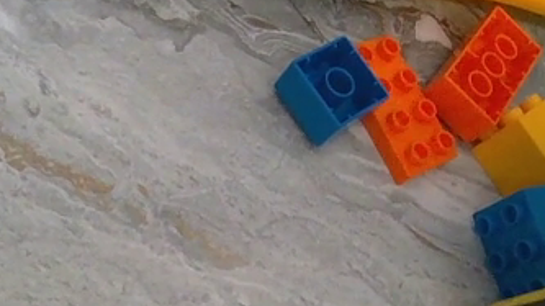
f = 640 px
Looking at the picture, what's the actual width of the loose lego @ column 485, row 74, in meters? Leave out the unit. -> 0.032
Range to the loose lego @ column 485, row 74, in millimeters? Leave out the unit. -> 291
